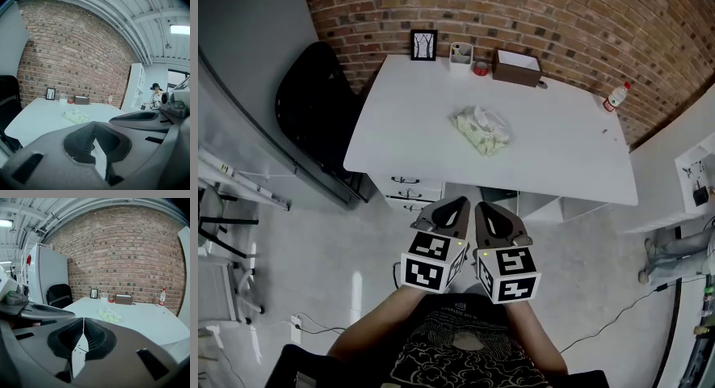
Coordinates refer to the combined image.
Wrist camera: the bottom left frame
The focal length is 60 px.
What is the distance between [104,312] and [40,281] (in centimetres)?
73.9

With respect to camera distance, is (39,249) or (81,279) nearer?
(39,249)

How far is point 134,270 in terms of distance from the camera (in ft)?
2.061

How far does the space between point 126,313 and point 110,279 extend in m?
0.468

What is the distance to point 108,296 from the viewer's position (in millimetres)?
819

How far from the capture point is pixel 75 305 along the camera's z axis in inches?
24.10

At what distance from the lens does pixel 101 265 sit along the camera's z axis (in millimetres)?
746

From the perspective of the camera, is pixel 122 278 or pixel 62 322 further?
pixel 122 278

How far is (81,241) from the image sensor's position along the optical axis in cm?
72.9

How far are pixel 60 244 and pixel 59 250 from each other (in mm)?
134

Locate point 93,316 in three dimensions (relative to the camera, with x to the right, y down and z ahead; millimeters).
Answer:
(-4, 195, 447)

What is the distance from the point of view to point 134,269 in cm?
62.6

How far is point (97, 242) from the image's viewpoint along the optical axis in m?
0.669

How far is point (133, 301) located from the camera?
0.719 m

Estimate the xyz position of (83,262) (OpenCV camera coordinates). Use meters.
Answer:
(-0.170, -0.488, 0.816)

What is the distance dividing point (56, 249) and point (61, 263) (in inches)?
28.76

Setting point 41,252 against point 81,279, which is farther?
point 81,279
